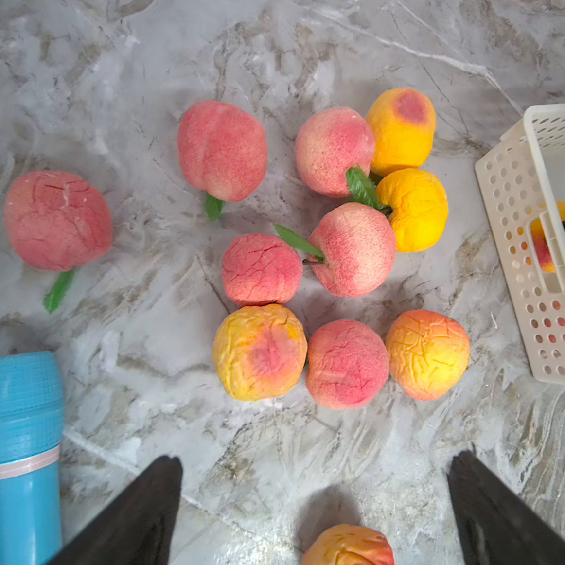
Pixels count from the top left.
- If a person described the pink peach at 348,357 as being to the left of the pink-red peach at 260,264 here, did they make an error?
Options: yes | no
- yes
- If I poke the right side of the pink peach at 348,357, as seen in the image, does it move closer to the pink-red peach at 260,264?
Options: yes | no
- yes
